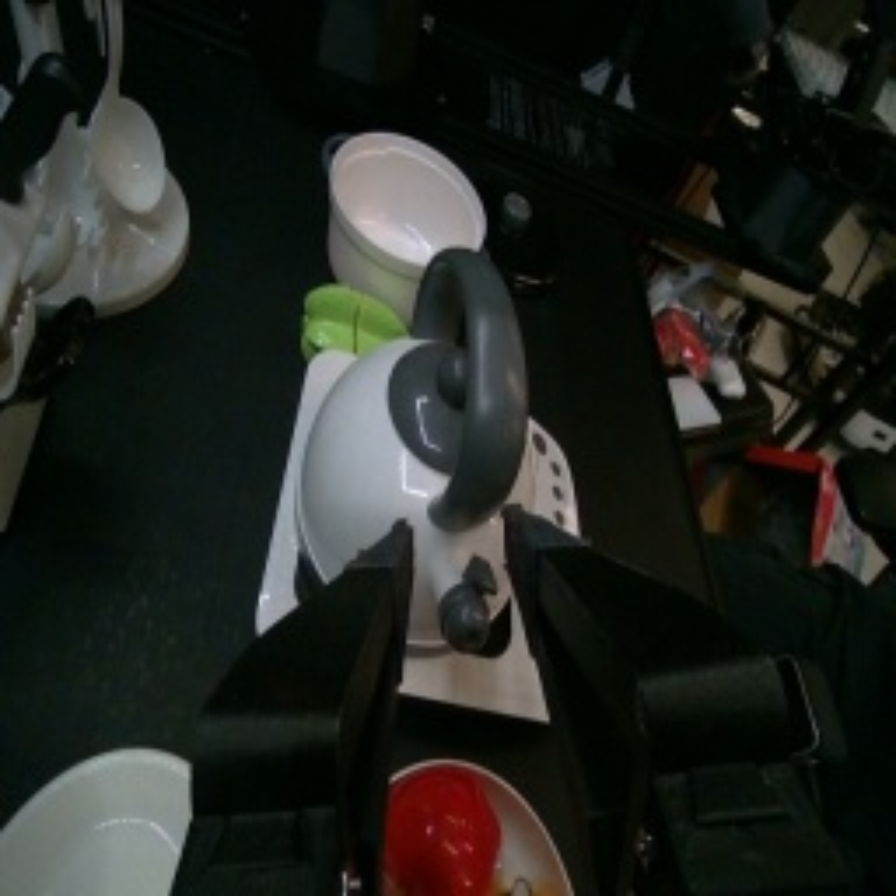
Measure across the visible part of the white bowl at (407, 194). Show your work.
Actual size: about 12.9 cm
Edge pixels: (333, 273), (447, 160)
Size in pixels = sqrt((447 - 333)^2 + (273 - 160)^2) = 161 px
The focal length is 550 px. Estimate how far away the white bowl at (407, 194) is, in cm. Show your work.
Distance = focal length * actual size / size in pixels = 550 * 12.9 / 161 = 44.1 cm
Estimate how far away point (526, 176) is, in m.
0.605
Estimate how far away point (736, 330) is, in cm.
86.7
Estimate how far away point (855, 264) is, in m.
2.765
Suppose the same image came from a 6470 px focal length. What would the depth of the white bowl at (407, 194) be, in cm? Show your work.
Distance = focal length * actual size / size in pixels = 6470 * 12.9 / 161 = 518.4 cm
